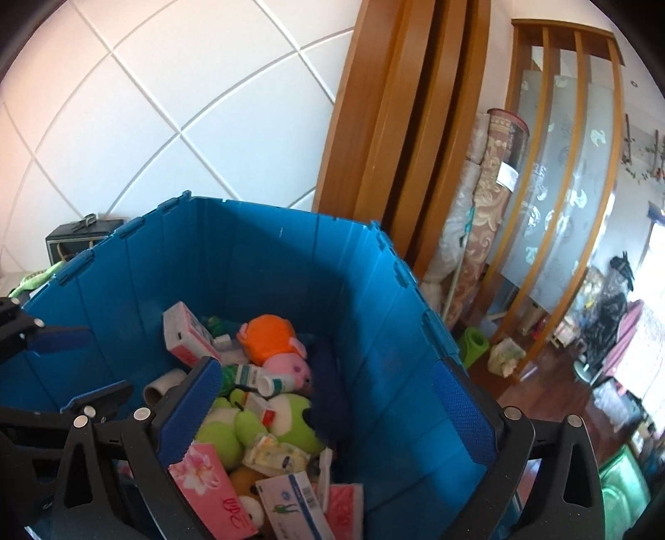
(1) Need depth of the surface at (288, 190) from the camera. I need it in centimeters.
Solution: 73.8cm or so.
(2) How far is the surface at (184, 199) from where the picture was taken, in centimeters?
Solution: 39.4cm, roughly.
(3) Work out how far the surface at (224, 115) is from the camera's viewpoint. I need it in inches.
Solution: Looks like 21.3in.
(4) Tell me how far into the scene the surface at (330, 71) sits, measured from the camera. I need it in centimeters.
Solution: The surface at (330, 71) sits about 55.7cm away.
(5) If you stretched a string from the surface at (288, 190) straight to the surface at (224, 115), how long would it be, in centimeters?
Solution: Close to 30.7cm.
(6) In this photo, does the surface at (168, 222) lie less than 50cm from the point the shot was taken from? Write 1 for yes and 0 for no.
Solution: 1
